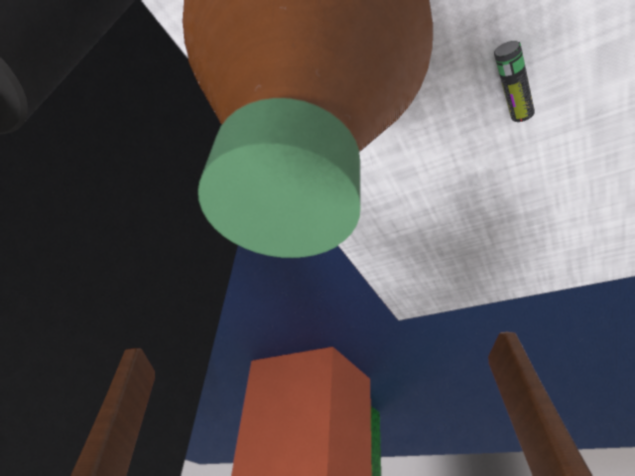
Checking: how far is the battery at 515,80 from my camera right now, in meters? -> about 0.238 m
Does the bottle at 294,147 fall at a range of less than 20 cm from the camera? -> yes
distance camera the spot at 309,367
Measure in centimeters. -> about 224.6 cm
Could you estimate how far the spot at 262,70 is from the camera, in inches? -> about 3.1 in
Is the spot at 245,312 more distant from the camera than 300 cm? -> no
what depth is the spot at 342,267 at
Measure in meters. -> about 1.654 m
